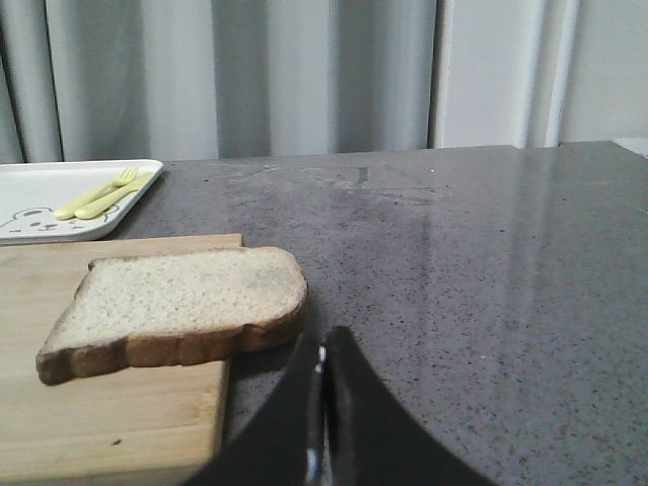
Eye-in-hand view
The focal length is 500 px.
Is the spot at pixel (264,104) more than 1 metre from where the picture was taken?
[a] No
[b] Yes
a
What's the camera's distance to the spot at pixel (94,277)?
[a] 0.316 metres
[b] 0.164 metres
a
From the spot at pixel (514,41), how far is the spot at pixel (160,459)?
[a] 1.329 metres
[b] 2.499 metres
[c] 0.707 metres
c
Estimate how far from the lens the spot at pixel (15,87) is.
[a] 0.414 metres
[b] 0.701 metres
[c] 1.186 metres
b
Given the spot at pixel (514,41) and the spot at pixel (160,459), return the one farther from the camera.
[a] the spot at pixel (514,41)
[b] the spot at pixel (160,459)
a
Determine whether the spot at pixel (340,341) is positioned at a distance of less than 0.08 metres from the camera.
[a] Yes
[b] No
b
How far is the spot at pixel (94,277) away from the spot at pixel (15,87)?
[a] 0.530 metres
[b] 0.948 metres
a
